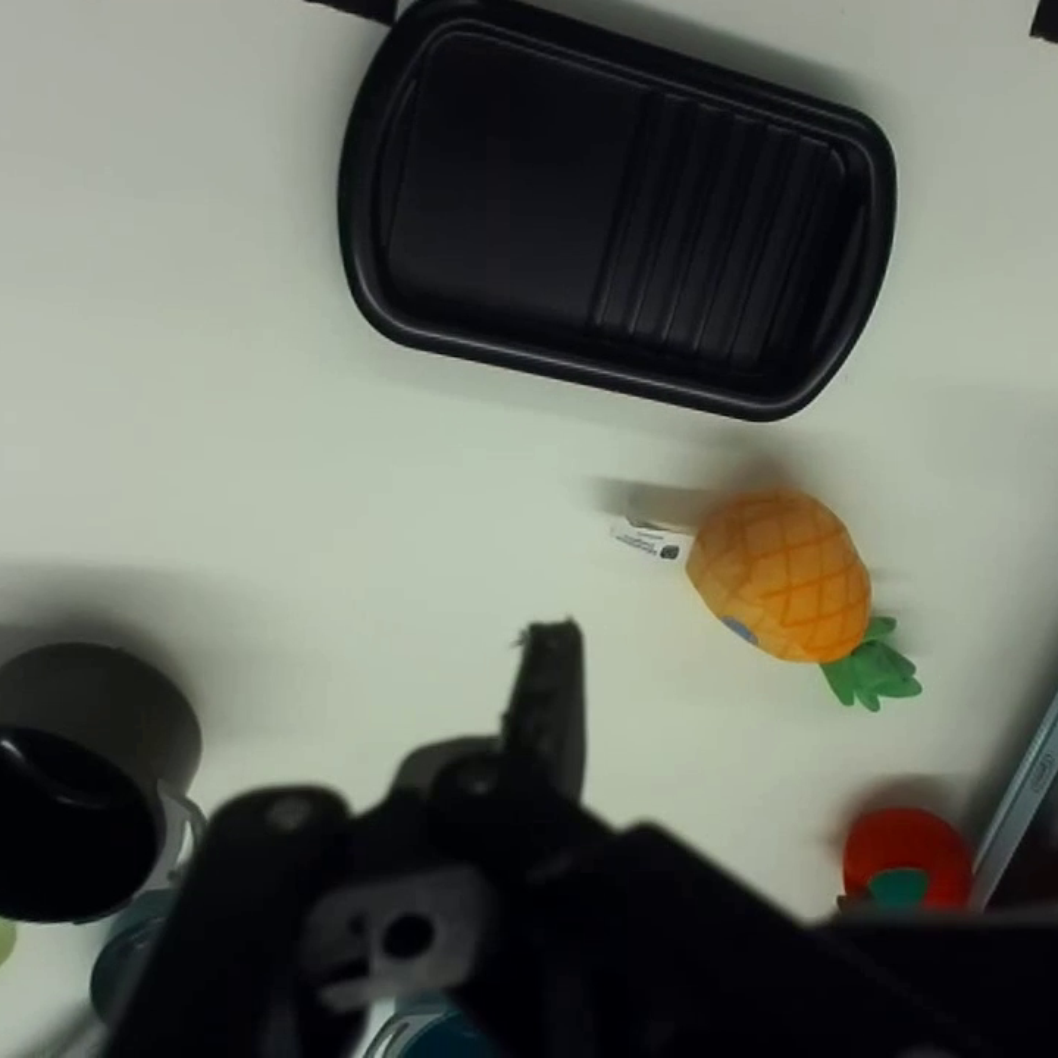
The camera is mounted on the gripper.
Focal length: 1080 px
Cropping away the half of the image with the pineapple plush toy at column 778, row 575, which half would be kept, left or right?
A: left
B: right
Answer: A
Scanning sideways across the image, starting from which edge, right or left, would the black pot at column 34, row 795 turn up later?
A: right
B: left
Answer: A
